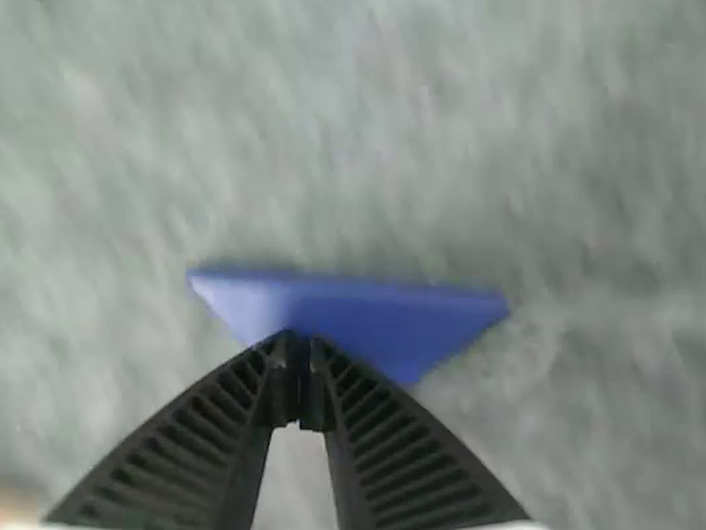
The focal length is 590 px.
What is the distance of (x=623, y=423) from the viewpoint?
126mm

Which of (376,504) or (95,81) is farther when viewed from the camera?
(95,81)

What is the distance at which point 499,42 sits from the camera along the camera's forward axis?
0.109 m

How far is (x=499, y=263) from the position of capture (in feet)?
0.388

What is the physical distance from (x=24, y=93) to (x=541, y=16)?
97 mm

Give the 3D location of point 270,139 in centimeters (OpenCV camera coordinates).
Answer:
(-1.6, -2.4, 11.3)

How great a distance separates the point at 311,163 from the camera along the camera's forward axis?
11.4 cm

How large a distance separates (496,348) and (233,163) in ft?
0.211

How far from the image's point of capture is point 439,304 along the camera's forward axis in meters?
0.114

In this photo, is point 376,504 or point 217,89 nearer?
point 376,504

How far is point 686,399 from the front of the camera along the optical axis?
0.409ft

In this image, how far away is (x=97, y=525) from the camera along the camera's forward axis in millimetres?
77

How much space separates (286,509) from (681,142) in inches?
4.31

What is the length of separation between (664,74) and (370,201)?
0.059 m

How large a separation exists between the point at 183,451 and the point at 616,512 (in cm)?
9.6

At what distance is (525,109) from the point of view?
112mm

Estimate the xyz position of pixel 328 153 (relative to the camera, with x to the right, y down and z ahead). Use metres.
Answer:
(-0.005, -0.021, 0.113)

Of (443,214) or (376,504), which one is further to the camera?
(443,214)

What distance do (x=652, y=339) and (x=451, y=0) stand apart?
77 millimetres

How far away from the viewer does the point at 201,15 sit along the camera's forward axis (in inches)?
4.26

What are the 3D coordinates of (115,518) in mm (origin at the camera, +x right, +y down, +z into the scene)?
(-31, 33, 78)
